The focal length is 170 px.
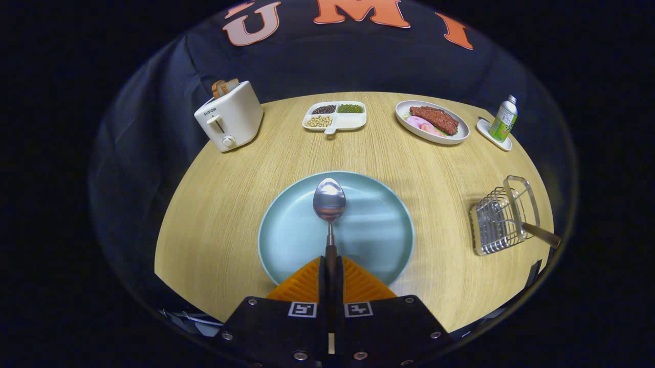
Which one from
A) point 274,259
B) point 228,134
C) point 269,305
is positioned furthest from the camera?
point 228,134

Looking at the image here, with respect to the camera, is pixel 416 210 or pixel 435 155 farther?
pixel 435 155

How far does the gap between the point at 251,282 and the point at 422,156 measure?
0.39 m

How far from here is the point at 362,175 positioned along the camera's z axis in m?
0.25

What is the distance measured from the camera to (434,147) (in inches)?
11.95

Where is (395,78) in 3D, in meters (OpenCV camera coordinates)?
(0.257, -0.517, 0.489)

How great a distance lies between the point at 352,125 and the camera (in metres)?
0.36

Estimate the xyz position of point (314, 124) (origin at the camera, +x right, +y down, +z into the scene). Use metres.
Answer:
(-0.042, -0.186, 0.379)

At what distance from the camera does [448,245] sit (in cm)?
19.4

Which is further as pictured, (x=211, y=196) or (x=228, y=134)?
(x=228, y=134)

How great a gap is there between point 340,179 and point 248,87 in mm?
419

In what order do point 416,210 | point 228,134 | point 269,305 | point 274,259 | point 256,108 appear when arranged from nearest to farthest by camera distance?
point 269,305 < point 274,259 < point 416,210 < point 228,134 < point 256,108

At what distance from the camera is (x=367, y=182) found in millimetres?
252

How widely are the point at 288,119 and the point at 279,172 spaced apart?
236 millimetres

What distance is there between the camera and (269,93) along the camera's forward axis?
0.62m

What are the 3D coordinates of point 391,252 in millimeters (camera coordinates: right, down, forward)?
(79, 93, 199)

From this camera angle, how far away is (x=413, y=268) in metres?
0.19

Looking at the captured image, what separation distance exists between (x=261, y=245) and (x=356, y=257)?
0.428ft

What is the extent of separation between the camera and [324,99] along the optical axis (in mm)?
496

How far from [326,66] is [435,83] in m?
0.46

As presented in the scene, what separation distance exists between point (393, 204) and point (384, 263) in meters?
0.10

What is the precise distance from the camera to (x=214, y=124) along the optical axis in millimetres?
299

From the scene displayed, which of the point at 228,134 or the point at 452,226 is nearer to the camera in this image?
the point at 452,226
